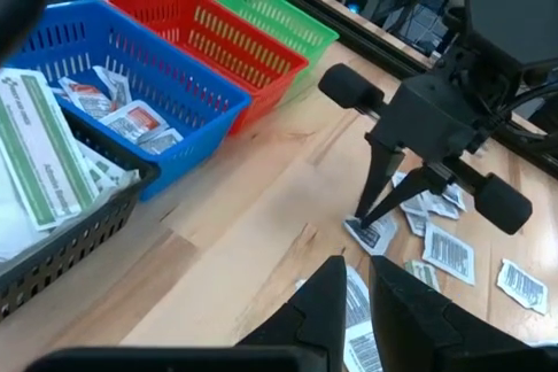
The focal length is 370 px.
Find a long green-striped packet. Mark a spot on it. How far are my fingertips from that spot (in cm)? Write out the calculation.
Where the fingertips would meet: pixel (359, 275), depth: about 11.0 cm
Long green-striped packet: pixel (36, 139), depth: about 19.2 cm
Ahead = object depth - fingertip depth = 19.2 - 11.0 = 8.2 cm
Right of the fingertips: about -16.1 cm
Down from the fingertips: about -5.6 cm
Distance = sqrt(ahead^2 + right^2 + down^2) = sqrt(8.2^2 + (-16.1)^2 + (-5.6)^2) = 18.9 cm
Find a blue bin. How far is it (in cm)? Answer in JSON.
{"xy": [84, 36], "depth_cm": 29.3}
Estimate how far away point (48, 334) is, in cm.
18.4
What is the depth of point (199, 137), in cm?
24.1
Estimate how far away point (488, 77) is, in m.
0.247
